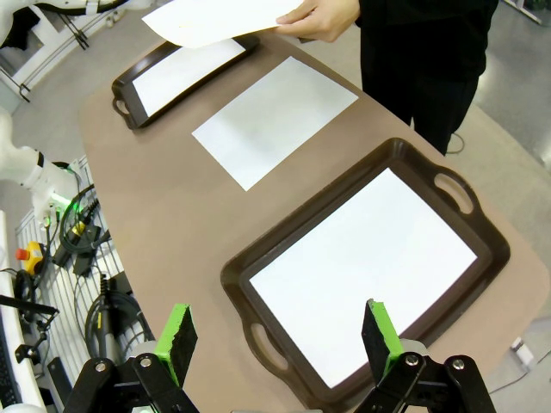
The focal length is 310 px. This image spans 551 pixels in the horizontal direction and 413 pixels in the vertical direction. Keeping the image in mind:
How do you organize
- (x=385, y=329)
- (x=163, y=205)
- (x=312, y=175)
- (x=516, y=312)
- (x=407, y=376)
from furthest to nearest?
(x=163, y=205)
(x=312, y=175)
(x=516, y=312)
(x=385, y=329)
(x=407, y=376)

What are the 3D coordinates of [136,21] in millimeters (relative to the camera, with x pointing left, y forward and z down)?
(1673, 2919, -2316)

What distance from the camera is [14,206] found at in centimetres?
215.1

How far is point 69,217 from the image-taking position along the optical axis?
2.678 feet

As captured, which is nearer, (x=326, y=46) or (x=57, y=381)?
(x=57, y=381)

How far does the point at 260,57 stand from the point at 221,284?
0.550 m

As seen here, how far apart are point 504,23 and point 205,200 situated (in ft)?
9.327

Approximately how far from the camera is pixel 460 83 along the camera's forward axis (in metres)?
0.613

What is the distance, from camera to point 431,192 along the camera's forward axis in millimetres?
471

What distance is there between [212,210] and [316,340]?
0.961 ft

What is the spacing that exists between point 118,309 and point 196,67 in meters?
0.650

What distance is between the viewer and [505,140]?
138.4cm

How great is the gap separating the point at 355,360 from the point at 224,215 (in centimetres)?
32.8

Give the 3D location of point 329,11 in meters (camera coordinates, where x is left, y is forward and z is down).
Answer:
(-0.077, 0.384, -0.300)

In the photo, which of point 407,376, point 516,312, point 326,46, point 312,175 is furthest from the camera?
point 326,46

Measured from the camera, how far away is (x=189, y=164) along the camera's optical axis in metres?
0.617

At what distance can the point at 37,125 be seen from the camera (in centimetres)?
263.0

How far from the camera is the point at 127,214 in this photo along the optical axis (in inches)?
24.01

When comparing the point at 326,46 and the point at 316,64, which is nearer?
the point at 316,64

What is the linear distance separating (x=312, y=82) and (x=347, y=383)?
22.75 inches

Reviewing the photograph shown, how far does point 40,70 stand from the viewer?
118.07 inches

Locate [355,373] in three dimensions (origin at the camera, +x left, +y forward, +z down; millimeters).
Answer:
(-113, 397, 227)

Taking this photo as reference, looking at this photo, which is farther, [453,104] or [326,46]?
[326,46]
